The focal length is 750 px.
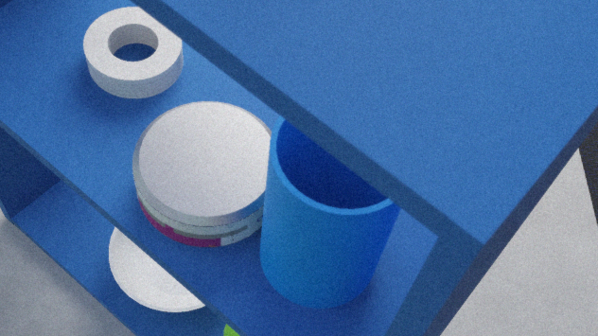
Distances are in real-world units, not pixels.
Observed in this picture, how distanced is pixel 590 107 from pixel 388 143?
0.067 metres

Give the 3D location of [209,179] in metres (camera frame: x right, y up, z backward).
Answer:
(-0.050, -0.006, -0.423)

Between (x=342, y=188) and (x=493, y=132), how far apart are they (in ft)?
0.724

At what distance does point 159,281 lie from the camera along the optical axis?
0.661m

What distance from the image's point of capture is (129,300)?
25.73 inches

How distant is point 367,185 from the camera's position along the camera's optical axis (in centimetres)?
41.9

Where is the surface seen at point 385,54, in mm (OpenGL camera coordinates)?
(27, 35, -233)

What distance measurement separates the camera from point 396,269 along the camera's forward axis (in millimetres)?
442

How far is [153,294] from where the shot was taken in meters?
0.648

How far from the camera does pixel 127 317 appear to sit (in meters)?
0.645

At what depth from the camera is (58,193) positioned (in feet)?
2.305

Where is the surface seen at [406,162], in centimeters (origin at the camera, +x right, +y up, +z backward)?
(3.1, 0.2, -21.2)

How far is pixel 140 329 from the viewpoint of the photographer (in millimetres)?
640

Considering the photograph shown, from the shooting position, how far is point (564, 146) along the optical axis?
21.9 cm
